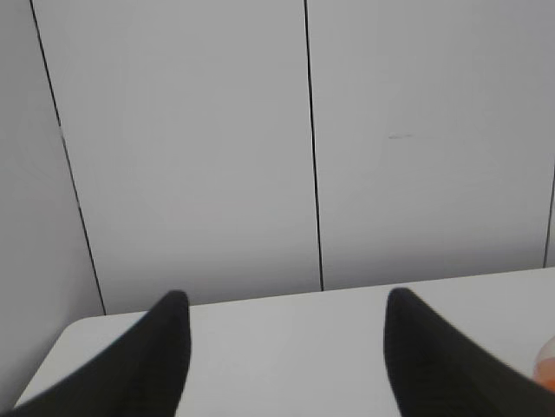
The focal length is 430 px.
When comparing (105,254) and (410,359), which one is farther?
(105,254)

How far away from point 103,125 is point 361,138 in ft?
1.391

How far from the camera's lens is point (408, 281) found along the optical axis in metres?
0.795

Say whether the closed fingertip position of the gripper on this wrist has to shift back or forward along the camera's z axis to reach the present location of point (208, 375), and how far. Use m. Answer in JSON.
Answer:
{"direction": "forward", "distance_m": 0.408}

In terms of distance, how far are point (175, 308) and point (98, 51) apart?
662mm

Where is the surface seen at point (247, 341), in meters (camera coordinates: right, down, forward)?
(-0.041, 0.200, 0.582)

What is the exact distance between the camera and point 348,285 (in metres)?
0.796

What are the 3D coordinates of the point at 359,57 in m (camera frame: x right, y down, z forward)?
(0.129, -0.214, 0.674)

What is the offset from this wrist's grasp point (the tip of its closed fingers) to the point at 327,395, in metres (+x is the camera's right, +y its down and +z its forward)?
(0.053, 0.188, 0.358)

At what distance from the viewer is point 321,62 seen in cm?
67.5

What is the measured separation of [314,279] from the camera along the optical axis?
790mm

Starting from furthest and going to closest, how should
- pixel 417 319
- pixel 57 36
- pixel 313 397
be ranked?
pixel 57 36
pixel 313 397
pixel 417 319

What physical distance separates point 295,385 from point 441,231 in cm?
41.7

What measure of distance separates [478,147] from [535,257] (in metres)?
0.241

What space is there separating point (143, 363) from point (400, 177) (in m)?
0.698

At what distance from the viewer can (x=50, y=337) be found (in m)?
0.654

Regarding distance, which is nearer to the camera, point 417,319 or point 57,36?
point 417,319

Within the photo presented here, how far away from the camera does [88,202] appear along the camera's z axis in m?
0.744

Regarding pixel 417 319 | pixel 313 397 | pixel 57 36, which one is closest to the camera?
pixel 417 319

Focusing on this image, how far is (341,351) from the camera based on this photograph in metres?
0.543

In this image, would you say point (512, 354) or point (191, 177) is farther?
point (191, 177)

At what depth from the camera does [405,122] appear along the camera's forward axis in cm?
70.6

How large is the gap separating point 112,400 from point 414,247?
0.762 metres

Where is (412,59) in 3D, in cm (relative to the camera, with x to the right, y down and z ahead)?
(21.2, -21.2, 67.6)

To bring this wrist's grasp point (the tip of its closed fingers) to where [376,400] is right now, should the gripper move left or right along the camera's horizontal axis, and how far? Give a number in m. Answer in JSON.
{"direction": "right", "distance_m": 0.104}

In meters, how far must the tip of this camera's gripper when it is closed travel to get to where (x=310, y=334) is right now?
0.489

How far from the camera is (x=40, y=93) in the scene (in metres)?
0.672
